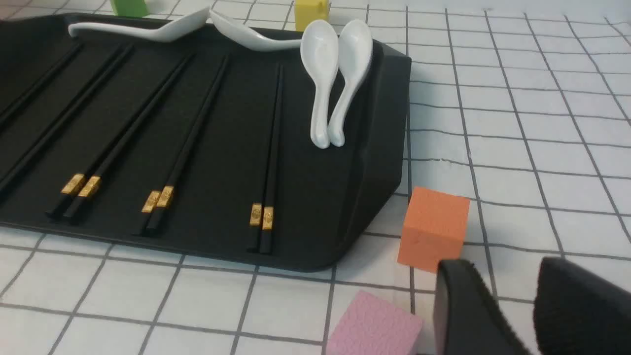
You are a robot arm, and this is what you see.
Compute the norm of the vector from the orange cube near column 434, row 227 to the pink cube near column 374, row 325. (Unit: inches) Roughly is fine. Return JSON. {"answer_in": 3}
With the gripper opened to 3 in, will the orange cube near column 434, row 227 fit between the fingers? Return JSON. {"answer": true}
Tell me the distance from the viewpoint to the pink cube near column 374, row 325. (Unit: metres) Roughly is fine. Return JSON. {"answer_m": 0.23}
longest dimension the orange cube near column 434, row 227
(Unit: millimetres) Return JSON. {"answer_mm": 52}
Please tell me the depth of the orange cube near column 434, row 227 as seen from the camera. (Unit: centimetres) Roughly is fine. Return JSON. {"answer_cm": 27}
